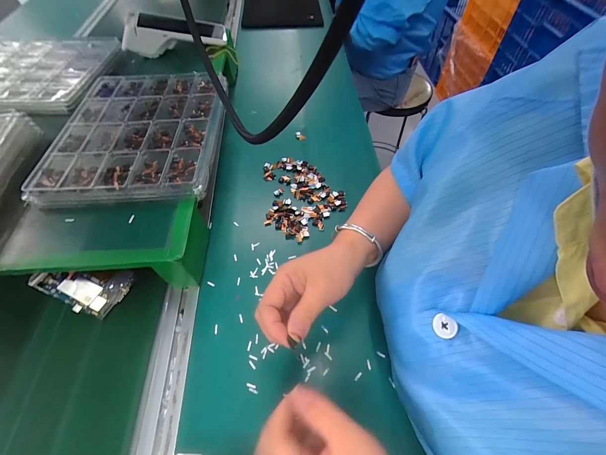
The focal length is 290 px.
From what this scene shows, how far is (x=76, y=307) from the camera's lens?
35.9 centimetres

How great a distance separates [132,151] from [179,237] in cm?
16.3

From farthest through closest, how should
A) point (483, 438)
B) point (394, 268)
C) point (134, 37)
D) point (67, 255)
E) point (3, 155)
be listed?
1. point (134, 37)
2. point (3, 155)
3. point (67, 255)
4. point (394, 268)
5. point (483, 438)

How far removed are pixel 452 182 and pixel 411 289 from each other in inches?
3.89

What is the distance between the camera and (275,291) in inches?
10.46

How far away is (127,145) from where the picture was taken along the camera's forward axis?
41.5 cm

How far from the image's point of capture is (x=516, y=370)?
185mm

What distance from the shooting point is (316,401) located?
222 mm

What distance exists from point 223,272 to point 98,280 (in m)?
0.16

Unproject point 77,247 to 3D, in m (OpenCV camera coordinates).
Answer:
(-0.266, 0.024, 0.338)

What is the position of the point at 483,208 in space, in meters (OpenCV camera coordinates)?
(0.140, -0.015, 0.223)

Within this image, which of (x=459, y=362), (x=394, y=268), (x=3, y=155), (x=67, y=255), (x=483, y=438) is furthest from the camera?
(x=3, y=155)

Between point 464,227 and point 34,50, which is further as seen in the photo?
point 34,50

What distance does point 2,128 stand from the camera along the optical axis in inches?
16.75

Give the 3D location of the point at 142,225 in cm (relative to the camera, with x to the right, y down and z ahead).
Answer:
(-20.0, -0.3, 35.7)

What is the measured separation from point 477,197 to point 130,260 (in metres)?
0.35

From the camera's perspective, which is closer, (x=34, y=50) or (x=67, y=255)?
(x=67, y=255)

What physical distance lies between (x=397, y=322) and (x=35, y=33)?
176.0cm

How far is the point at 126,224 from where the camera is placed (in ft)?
1.17

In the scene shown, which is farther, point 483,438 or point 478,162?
point 478,162

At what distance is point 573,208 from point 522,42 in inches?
42.56

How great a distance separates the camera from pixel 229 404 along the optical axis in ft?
1.04

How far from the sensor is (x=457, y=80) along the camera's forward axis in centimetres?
139.0
